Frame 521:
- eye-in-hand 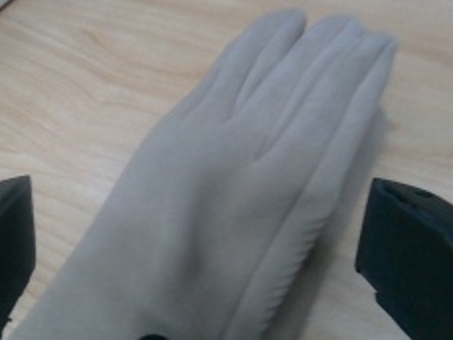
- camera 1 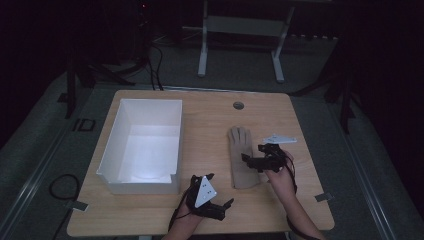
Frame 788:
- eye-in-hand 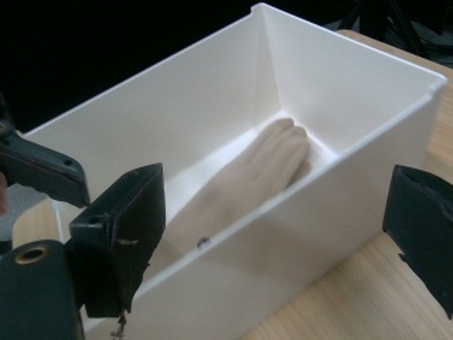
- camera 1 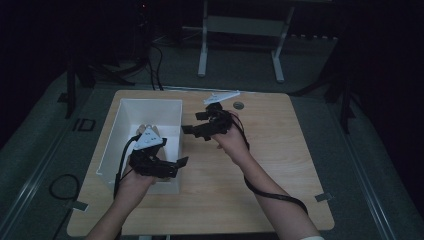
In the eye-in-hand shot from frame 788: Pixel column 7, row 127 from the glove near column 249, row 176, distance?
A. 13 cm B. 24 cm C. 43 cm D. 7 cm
B
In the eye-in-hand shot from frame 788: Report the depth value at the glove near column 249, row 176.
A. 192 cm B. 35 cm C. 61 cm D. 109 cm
B
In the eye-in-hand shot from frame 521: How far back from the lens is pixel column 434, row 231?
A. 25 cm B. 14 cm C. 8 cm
C
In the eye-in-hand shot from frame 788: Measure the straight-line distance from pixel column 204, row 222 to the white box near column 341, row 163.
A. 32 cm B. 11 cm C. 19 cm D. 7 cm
C
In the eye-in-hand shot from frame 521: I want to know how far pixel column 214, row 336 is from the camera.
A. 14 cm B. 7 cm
A
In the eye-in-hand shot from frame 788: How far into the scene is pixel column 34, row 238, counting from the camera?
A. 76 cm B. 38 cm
B
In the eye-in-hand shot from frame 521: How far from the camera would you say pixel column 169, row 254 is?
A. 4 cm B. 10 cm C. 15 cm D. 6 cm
C
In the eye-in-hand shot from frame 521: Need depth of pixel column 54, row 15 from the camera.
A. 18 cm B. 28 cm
B
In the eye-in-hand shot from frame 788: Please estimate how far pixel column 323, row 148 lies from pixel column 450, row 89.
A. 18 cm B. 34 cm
A
